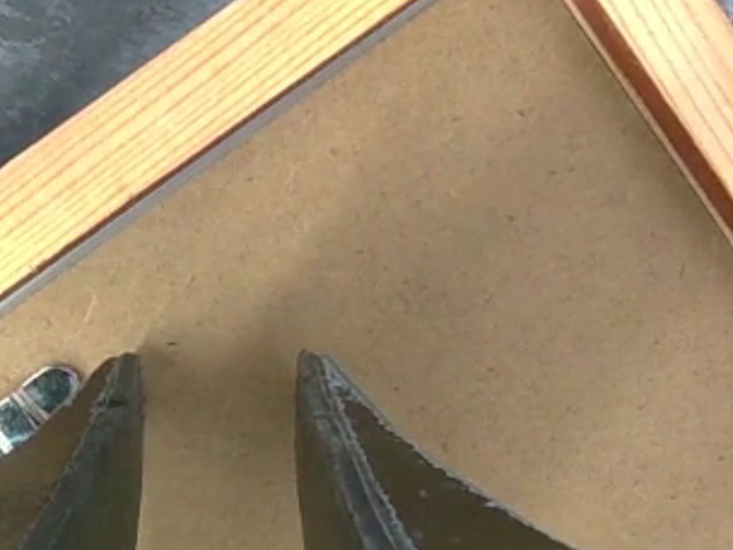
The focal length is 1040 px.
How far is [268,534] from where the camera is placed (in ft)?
0.511

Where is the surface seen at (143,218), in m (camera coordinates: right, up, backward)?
(-0.033, 0.008, -0.150)

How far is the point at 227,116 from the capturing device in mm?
141

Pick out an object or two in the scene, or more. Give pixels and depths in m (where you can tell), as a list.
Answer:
- backing panel (464, 230): 0.159 m
- small metal clip (13, 418)

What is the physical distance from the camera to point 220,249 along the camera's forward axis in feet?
0.500

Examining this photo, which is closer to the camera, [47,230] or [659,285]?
[47,230]

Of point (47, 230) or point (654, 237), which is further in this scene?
point (654, 237)

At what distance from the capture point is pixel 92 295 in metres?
0.150

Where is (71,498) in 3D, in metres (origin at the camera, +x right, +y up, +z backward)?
(-0.026, -0.020, -0.089)

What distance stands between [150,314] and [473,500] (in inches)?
2.81

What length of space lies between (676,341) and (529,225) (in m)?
0.029

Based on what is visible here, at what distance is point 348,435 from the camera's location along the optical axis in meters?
0.109

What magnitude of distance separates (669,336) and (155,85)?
86 millimetres

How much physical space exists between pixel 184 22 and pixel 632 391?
8.9 centimetres

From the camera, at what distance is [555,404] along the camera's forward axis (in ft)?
0.533

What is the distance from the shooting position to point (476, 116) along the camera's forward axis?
0.158 metres

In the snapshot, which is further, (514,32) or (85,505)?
(514,32)

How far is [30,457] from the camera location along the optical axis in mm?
100
